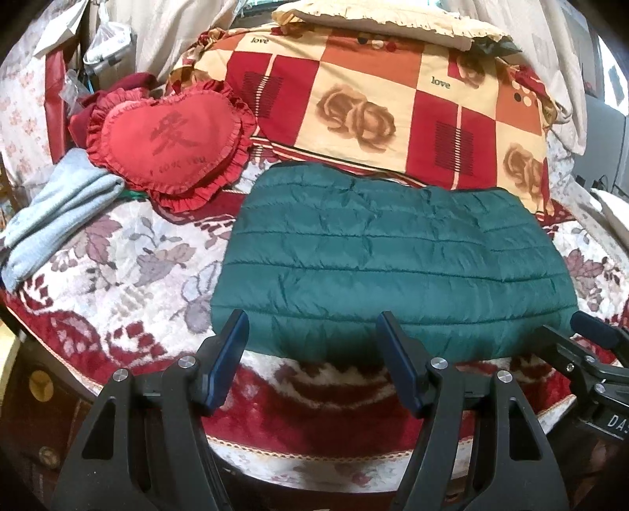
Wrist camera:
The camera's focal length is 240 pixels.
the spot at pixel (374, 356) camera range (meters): 0.193
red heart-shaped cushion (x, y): (169, 137)
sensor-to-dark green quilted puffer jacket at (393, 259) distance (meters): 0.207
